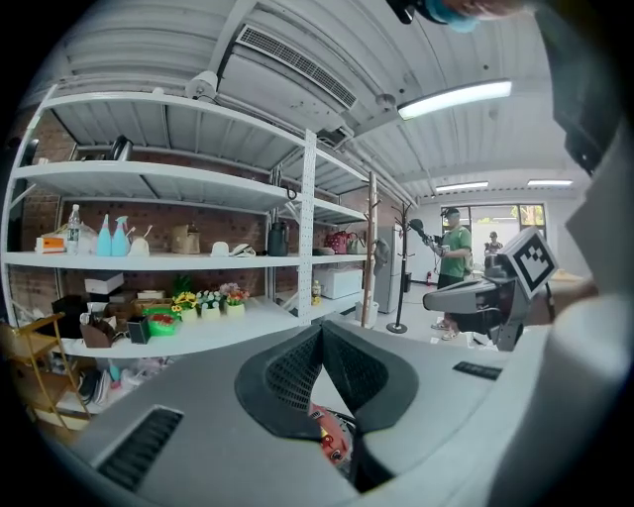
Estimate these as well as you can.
(1) Give the depth of the surface at column 420, row 227 relative to the camera. [meters]
Solution: 1.65 m
(2) Quick one: depth of the surface at column 453, row 180, in meters?
Solution: 2.92 m
(3) What's farther from the viewpoint: the surface at column 432, row 210 or the surface at column 257, row 156?
Solution: The surface at column 432, row 210
(4) What's the camera depth reading for the surface at column 386, row 222, in meters?
Solution: 3.50 m
